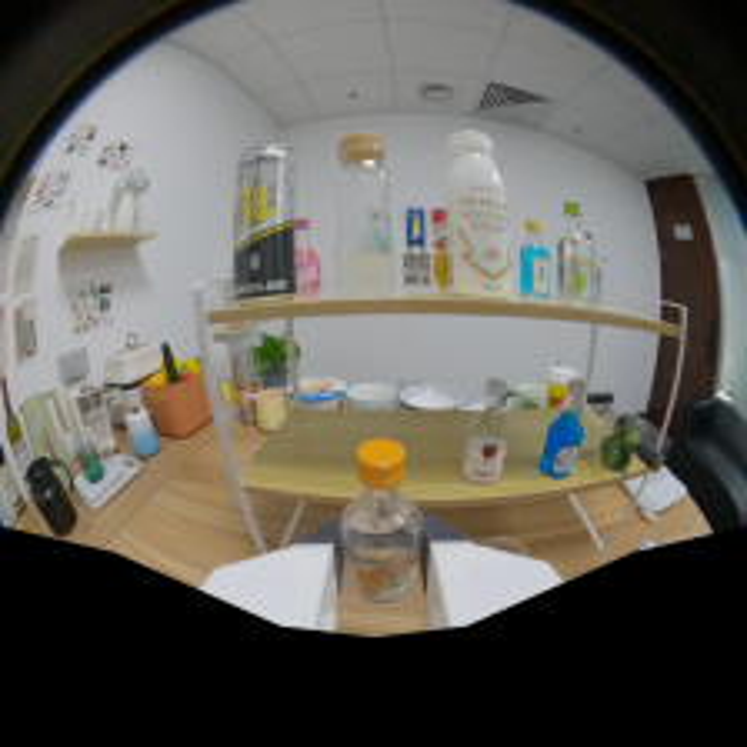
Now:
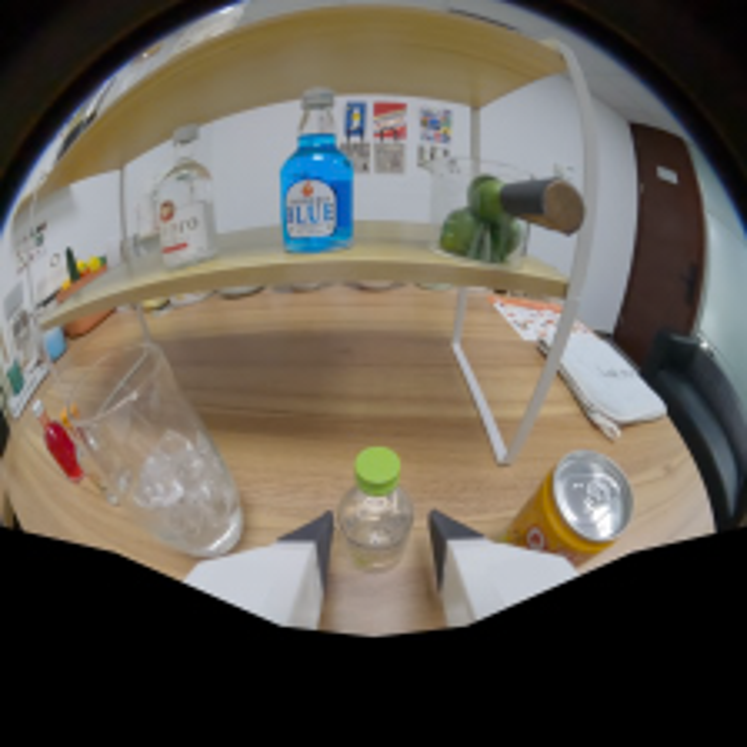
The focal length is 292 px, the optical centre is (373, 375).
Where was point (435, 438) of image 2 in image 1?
[568, 547]
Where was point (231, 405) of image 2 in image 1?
hidden
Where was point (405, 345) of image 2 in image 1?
hidden
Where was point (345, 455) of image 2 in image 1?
hidden
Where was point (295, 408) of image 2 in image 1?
hidden
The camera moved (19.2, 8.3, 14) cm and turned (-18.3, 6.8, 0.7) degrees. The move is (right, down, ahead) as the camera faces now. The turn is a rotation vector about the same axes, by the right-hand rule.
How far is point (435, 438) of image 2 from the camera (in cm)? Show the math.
Same point in image 1: (568, 547)
Lens distortion: too large to triangulate
Estimated depth ≈ 25.0 cm
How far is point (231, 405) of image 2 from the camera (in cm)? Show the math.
Same point in image 1: hidden, so can't triangulate
Estimated depth ≈ 27.8 cm
